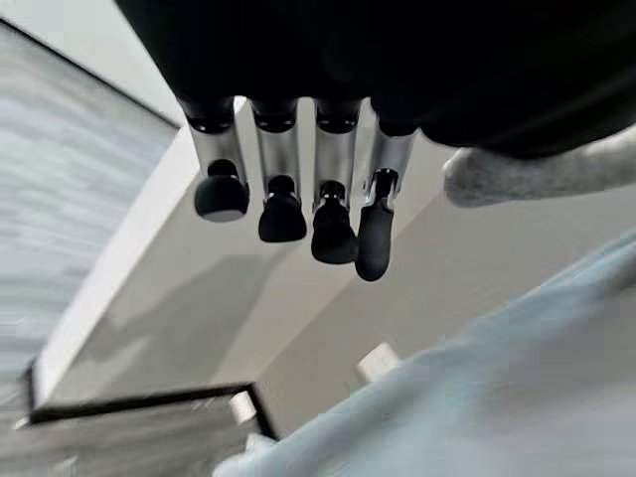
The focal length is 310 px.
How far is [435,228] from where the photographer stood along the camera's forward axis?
2.403ft

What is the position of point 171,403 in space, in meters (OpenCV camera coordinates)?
(-0.332, 0.319, 0.673)

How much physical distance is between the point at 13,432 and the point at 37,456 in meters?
0.06

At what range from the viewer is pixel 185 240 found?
1.444 ft

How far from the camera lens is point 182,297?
49.5cm

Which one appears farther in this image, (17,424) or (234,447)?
(234,447)

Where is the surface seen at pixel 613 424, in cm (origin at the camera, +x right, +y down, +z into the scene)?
(13.8, 8.0, 14.6)

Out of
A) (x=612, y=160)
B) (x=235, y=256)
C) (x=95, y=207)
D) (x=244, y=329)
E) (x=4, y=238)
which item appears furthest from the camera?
(x=95, y=207)

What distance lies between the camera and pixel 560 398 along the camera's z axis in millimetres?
166

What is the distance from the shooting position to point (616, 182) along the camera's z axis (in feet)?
0.29

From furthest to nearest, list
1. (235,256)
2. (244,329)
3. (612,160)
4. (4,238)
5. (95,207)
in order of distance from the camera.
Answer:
(95,207)
(4,238)
(244,329)
(235,256)
(612,160)

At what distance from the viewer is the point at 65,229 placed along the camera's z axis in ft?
3.01

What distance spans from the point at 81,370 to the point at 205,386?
245mm

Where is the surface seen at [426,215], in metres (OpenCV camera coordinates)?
(0.224, -0.091, 0.682)

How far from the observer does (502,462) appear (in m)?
0.15

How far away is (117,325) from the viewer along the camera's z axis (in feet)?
1.57

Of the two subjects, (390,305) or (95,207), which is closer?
(390,305)

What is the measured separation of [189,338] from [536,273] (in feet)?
2.19

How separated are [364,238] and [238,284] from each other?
1.534 ft

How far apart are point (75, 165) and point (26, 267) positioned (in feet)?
2.08

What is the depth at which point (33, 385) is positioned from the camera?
0.57 m

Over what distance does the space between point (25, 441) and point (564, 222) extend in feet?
3.40
